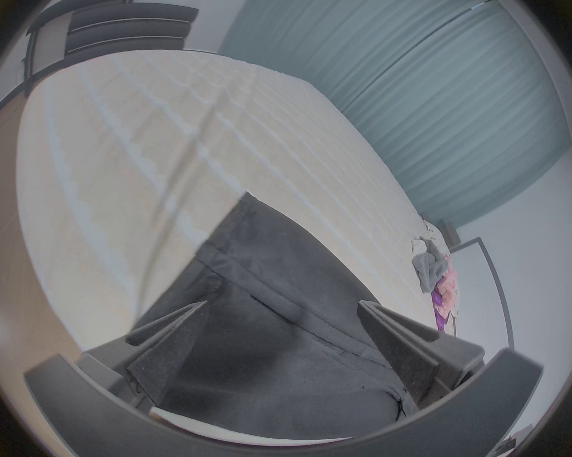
Q1. Now find how far the point at x=380, y=142 is from the point at x=227, y=115. Measure in mm. Roughly is fine.
A1. 1495

Q2. Identify the one closer to the camera: the point at x=380, y=142 or the point at x=227, y=115.
A2. point at x=227, y=115

Q3. What's the range from the camera to the point at x=202, y=246, in mm? Roughly is fine.
A3. 137

Q4. Is the point at x=259, y=177 further away from the camera than the point at x=351, y=220? Write 1 for yes and 0 for no.
A4. 0

Q5. Depth estimate for the point at x=356, y=344, please. Measure in mm. Roughly is fine.
A5. 183

Q6. Looking at this photo, what's the depth of the point at x=301, y=88, in mm? Roughly is fine.
A6. 697

Q7. If you stretched a string from the point at x=301, y=88 straight to the point at x=202, y=246, how long would it be, in mm? Roughly is fine.
A7. 967

